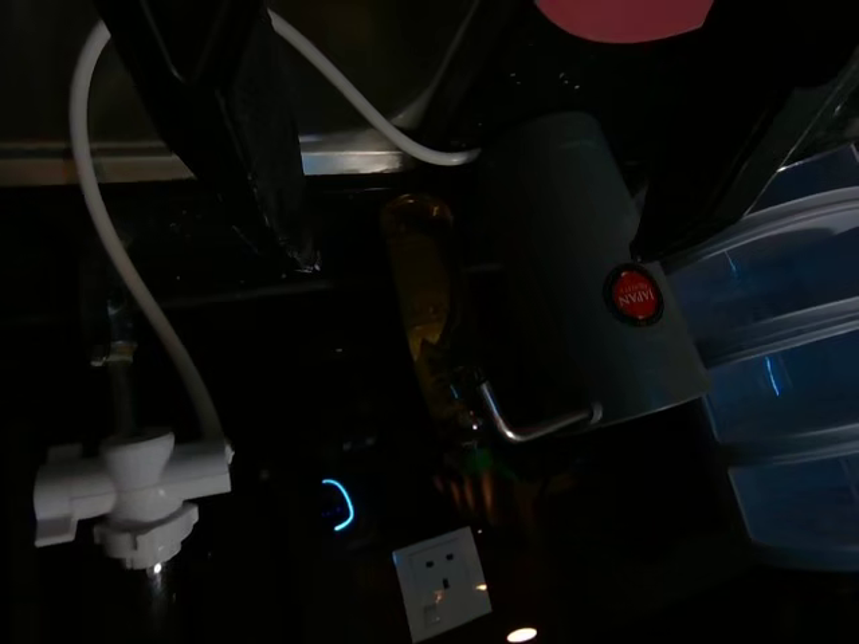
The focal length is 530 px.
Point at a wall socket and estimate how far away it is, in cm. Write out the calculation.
Location: (440, 580)
Endpoints: (403, 595), (484, 573)
Apparent size = √((484 - 403)² + (595 - 573)²) = 84 px
True size ≈ 7.8 cm
Distance from the camera = focal length · true size / apparent size = 530 · 7.8 / 84 = 49.2 cm
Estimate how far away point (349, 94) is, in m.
0.413
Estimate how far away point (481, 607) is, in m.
0.491
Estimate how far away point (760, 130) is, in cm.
7.0
